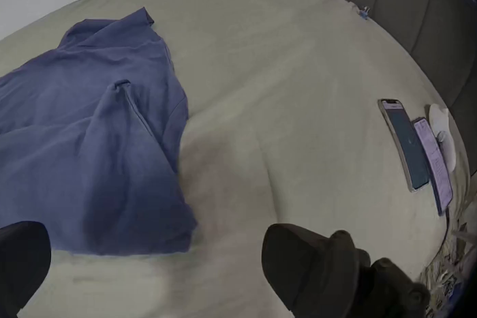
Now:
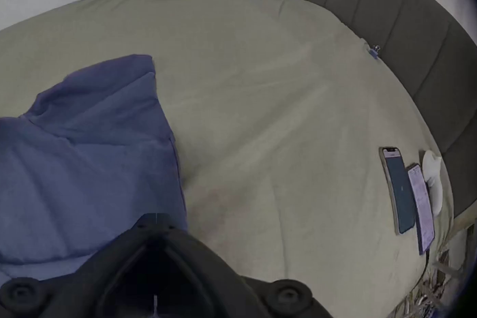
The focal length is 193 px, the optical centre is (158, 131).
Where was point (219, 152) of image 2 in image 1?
[198, 108]
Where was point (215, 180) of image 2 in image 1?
[195, 133]
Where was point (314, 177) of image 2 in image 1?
[304, 126]
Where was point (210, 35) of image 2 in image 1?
[192, 12]
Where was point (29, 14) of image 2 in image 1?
[27, 21]
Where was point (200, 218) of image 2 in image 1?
[179, 171]
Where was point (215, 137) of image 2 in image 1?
[194, 96]
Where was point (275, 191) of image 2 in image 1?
[260, 140]
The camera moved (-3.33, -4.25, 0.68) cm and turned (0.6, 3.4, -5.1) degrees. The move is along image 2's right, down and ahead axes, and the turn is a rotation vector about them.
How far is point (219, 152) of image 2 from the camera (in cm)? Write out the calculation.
In image 1: (198, 108)
Lens distortion: small
With the camera's turn undone = (198, 108) rotated by (-0.6, -3.4, 5.1) degrees = (188, 113)
Disparity in y = 113 − 152 = -39 px
Pixels from centre = 113 − 131 = -18 px
Depth = (focal length × move down − pixels from centre × move ahead) / disparity = (193 × (-4.25) − (-18) × 0.68) / (-39) = (-820.25 − (-12.24)) / (-39) = -808.01 / (-39) = 20.7 cm
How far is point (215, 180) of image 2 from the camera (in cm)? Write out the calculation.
In image 1: (195, 133)
Lens distortion: small
With the camera's turn undone = (195, 133) rotated by (-0.6, -3.4, 5.1) degrees = (183, 138)
Disparity in y = 138 − 180 = -42 px
Pixels from centre = 138 − 131 = 7 px
Depth = (focal length × move down − pixels from centre × move ahead) / disparity = (193 × (-4.25) − 7 × 0.68) / (-42) = (-820.25 − 4.76) / (-42) = -825.01 / (-42) = 19.6 cm
